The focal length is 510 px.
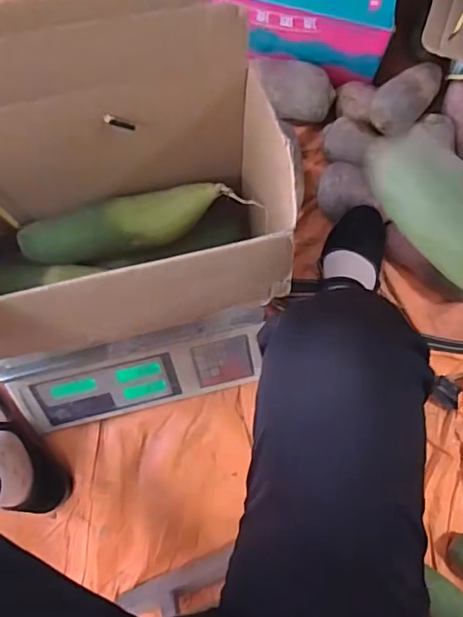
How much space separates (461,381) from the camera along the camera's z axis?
2.426 ft

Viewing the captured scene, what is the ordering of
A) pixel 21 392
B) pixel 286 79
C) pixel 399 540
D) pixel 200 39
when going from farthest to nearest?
1. pixel 286 79
2. pixel 21 392
3. pixel 200 39
4. pixel 399 540

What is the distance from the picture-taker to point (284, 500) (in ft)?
1.146

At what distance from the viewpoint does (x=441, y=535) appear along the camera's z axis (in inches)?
26.99

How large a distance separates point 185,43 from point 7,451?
0.483 metres

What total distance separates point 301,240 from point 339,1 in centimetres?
30.1

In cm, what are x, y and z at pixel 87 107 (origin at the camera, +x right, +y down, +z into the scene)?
(-10.6, -14.7, 43.4)

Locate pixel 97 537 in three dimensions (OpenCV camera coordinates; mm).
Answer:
(-183, 317, 694)

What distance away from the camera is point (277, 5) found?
72.5 cm

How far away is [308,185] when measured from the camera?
789 mm

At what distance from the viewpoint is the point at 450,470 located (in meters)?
0.708

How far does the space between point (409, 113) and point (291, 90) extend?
167mm

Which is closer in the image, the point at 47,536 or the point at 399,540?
the point at 399,540

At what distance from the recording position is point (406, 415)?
1.080ft

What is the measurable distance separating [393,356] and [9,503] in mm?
516

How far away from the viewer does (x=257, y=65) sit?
762 mm

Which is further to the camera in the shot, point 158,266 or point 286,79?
point 286,79

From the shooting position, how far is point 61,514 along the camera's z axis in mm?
714

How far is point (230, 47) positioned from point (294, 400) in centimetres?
25.0

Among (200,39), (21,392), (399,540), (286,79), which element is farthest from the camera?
(286,79)

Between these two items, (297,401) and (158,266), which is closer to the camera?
(297,401)

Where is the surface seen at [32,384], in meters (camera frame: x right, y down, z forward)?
(-0.250, 0.102, 0.681)

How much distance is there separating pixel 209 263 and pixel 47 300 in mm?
123
